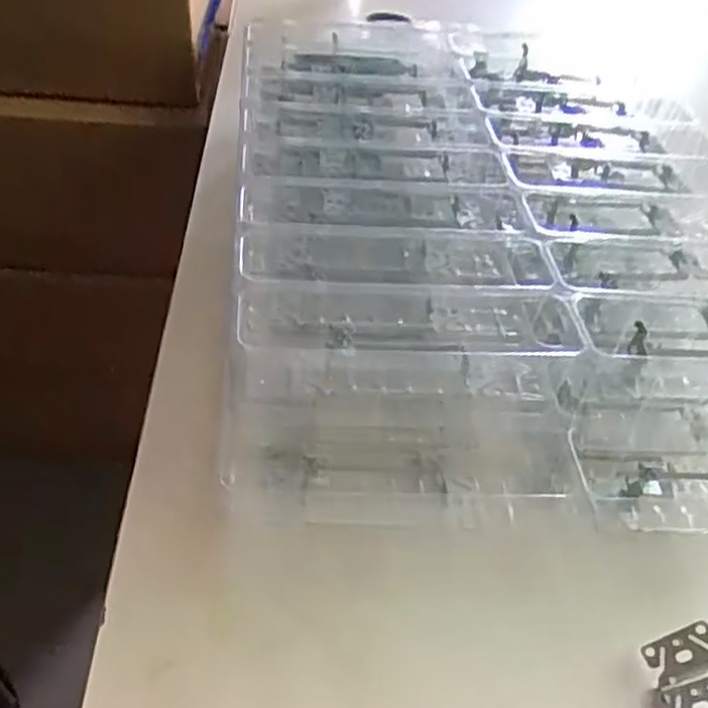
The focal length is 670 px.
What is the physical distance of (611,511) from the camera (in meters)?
0.331

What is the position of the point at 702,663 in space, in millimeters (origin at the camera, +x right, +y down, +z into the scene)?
(163, 144, 298)

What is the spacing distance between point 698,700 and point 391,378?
0.205 m

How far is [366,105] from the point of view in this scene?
1.735ft

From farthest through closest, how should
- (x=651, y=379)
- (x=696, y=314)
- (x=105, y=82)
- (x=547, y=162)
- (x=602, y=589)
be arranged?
(x=105, y=82), (x=547, y=162), (x=696, y=314), (x=651, y=379), (x=602, y=589)

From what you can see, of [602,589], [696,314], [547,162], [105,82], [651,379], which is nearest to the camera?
[602,589]

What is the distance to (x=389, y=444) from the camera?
0.343 m

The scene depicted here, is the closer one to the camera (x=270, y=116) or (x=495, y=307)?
(x=495, y=307)

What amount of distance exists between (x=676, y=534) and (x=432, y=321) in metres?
0.165

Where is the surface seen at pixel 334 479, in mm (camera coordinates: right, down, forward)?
(-10, 66, 341)

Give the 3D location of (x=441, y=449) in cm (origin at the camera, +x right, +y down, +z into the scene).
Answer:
(4.5, 5.0, 34.2)

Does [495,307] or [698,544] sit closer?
[698,544]

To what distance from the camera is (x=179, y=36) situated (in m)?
0.844

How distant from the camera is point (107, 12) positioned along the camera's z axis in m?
0.859

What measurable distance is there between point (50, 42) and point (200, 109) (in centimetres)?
18.6

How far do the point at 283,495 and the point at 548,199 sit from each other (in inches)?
10.26

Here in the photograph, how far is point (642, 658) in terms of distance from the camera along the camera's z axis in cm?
30.9

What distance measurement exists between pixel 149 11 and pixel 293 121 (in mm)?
359

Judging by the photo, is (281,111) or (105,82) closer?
(281,111)

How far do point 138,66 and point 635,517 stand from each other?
0.833 m

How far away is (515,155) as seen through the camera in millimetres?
492

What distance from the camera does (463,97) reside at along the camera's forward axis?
0.559 m

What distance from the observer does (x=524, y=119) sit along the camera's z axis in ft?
1.799
